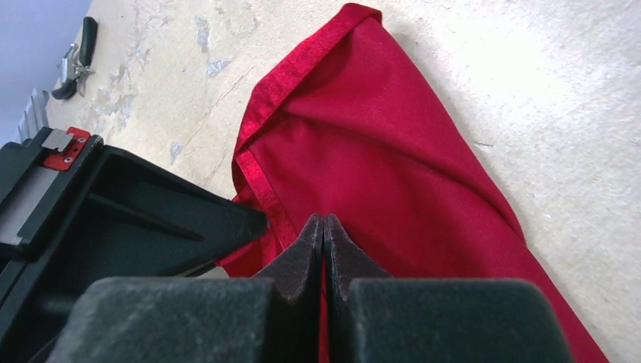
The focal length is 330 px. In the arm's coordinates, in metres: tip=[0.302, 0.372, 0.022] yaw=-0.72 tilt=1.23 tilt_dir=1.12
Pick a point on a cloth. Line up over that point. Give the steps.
Cloth: at (352, 150)
Where the gripper would land: (335, 222)
Error right in the image ≈ 0.015 m
Error up in the image ≈ 0.031 m
Image right, in the arm's axes = (cos(yaw), sin(yaw)) = (cos(-0.72), sin(-0.72)) = (0.752, -0.659)
Image up, in the arm's axes = (-sin(yaw), cos(yaw)) = (0.659, 0.752)
Move = error right × image right + error up × image up = 0.015 × (0.752, -0.659) + 0.031 × (0.659, 0.752) = (0.032, 0.013) m
Goal = tip + move = (0.302, 0.372) + (0.032, 0.013) = (0.334, 0.385) m
Distance to move = √(0.032² + 0.013²) = 0.035 m
Lined up already (within 0.02 m)? 0.035 ≥ 0.02, so no
